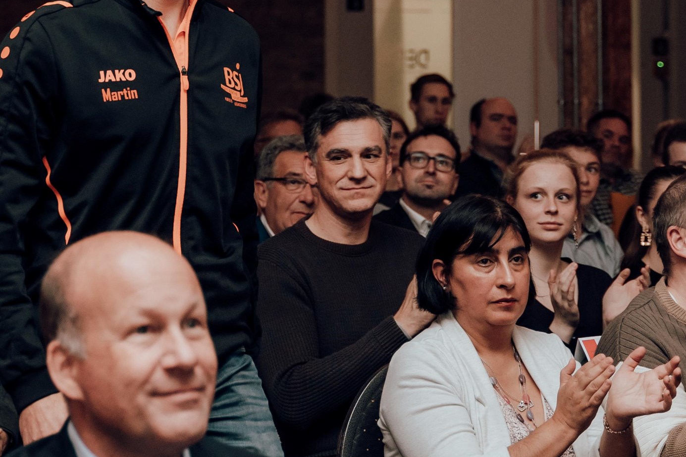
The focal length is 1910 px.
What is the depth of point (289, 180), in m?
5.195
